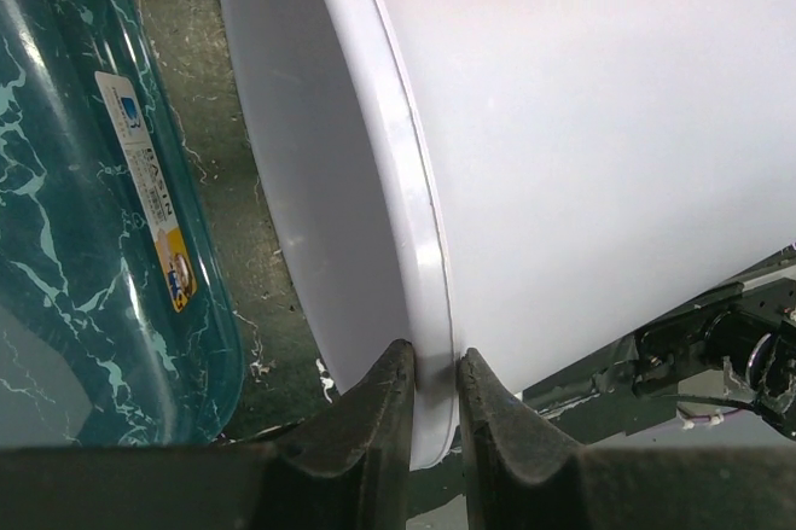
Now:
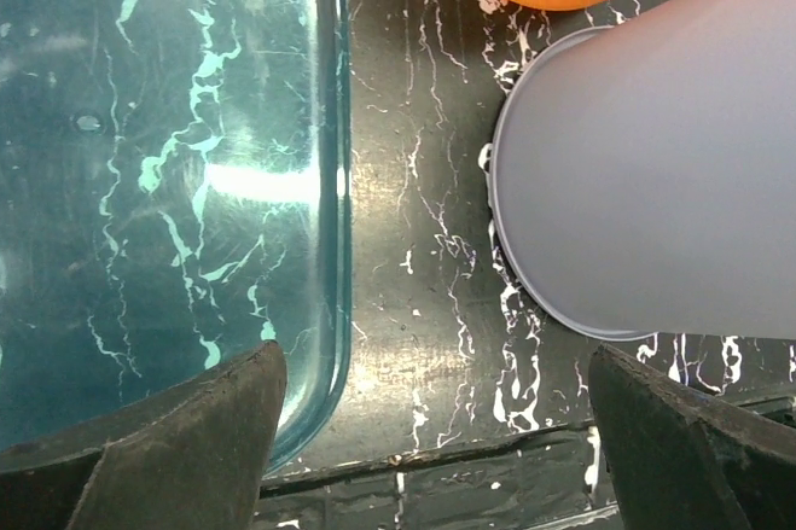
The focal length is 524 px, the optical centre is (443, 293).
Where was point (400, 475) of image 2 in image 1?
hidden
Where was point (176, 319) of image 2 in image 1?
[68, 350]
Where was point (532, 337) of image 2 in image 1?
hidden
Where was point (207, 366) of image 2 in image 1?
[112, 382]
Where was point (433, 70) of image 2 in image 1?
hidden
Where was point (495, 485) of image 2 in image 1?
hidden
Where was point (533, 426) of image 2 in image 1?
hidden
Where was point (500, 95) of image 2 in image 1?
hidden
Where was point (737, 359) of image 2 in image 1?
hidden
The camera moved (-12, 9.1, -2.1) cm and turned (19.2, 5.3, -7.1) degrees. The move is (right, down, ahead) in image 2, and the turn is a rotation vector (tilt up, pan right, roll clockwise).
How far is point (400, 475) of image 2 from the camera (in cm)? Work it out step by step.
In image 1: hidden, so can't triangulate
Depth ≈ 36.1 cm
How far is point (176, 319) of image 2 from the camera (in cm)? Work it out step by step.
In image 1: (68, 350)
Lens distortion: small
With the camera's turn undone = (68, 350) rotated by (-19.2, -5.3, 7.1) degrees = (-66, 493)
Parallax in x = -66 − 176 = -242 px
Pixels from centre = -66 − 443 = -509 px
Depth = (focal length × move right − pixels from centre × move ahead) ÷ parallax = (524 × (-12) − (-509) × (-2.1)) ÷ (-242) = (-6288 − 1068.9) ÷ (-242) = -7356.9 ÷ (-242) = 30.4 cm
